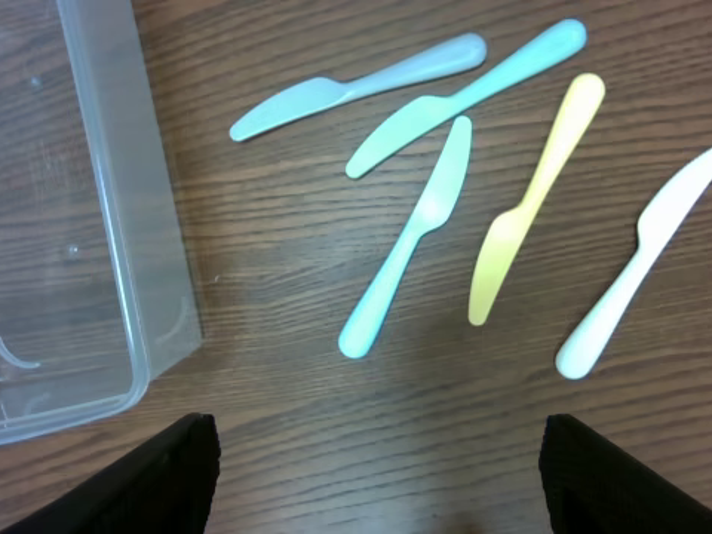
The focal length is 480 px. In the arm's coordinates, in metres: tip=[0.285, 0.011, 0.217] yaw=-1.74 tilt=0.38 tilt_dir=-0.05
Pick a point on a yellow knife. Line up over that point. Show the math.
Yellow knife: pixel (512, 223)
Spot straight below the gripper: (389, 301)
Error right in the picture ≈ 0.078 m
Error up in the picture ≈ 0.052 m
Picture right, in the arm's axes = (cos(yaw), sin(yaw)) = (cos(-1.74), sin(-1.74)) = (-0.168, -0.986)
Picture up, in the arm's axes = (-sin(yaw), cos(yaw)) = (0.986, -0.168)
Move = error right · picture right + error up · picture up = 0.078 · (-0.168, -0.986) + 0.052 · (0.986, -0.168) = (0.038, -0.086) m
New position = tip + move = (0.285, 0.011) + (0.038, -0.086) = (0.323, -0.075) m
Length of the move = √(0.038² + (-0.086)²) = 0.094 m
Lined up already (within 0.02 m)? 0.094 ≥ 0.02, so no
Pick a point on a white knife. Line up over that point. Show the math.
White knife: pixel (666, 209)
Spot straight below the gripper: (389, 301)
Error right in the picture ≈ 0.174 m
Error up in the picture ≈ 0.061 m
Picture right, in the arm's axes = (cos(yaw), sin(yaw)) = (cos(-1.74), sin(-1.74)) = (-0.168, -0.986)
Picture up, in the arm's axes = (-sin(yaw), cos(yaw)) = (0.986, -0.168)
Move = error right · picture right + error up · picture up = 0.174 · (-0.168, -0.986) + 0.061 · (0.986, -0.168) = (0.031, -0.182) m
New position = tip + move = (0.285, 0.011) + (0.031, -0.182) = (0.316, -0.171) m
Length of the move = √(0.031² + (-0.182)²) = 0.185 m
Lined up already (within 0.02 m)? 0.185 ≥ 0.02, so no
